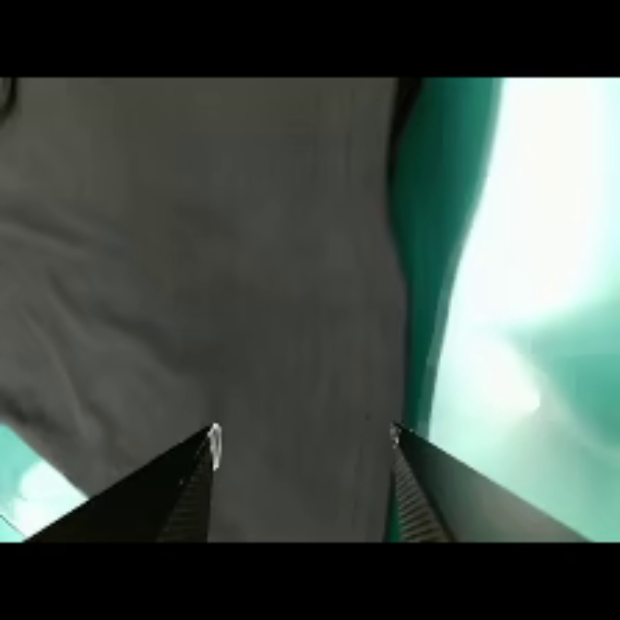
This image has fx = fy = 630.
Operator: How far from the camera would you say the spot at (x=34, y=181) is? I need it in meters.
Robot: 0.317 meters from the camera.
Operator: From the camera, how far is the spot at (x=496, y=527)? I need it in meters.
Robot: 0.112 meters from the camera.
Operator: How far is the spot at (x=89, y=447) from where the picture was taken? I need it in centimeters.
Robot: About 34.5 centimeters from the camera.
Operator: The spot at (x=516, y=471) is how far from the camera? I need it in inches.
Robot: About 6.9 inches.
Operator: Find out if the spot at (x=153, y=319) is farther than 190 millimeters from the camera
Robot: yes
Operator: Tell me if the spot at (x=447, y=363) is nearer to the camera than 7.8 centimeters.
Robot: no
